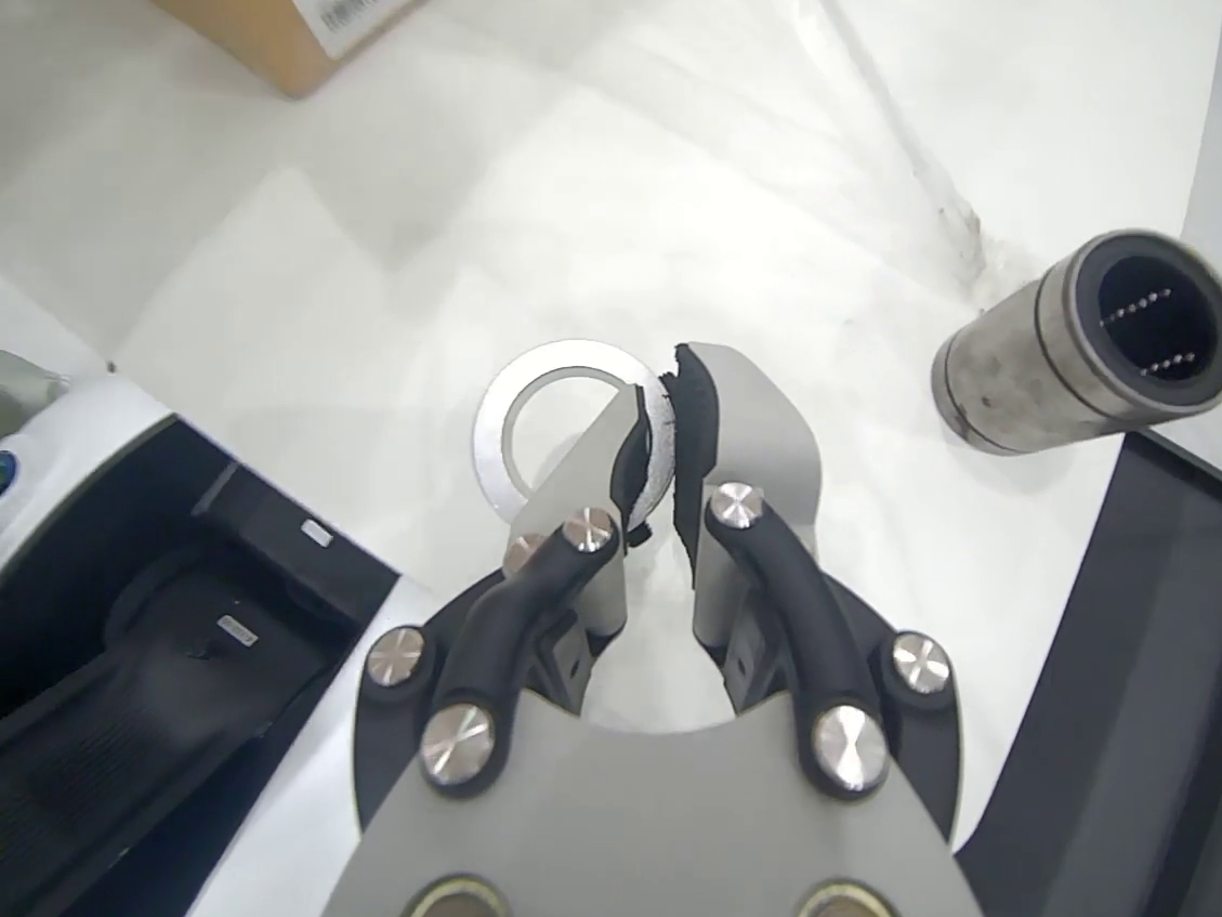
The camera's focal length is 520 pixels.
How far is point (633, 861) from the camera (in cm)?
4.9
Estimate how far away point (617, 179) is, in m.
0.21
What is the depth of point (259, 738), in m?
0.43
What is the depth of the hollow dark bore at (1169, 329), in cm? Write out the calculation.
Physical size ~ 3.6 cm
Opposite edges: (1107, 269), (1207, 366)
Apparent size = sqrt((1207 - 1107)**2 + (366 - 269)**2) = 139 px
Depth = focal length * physical size / apparent size = 520 * 3.6 / 139 = 13.5 cm
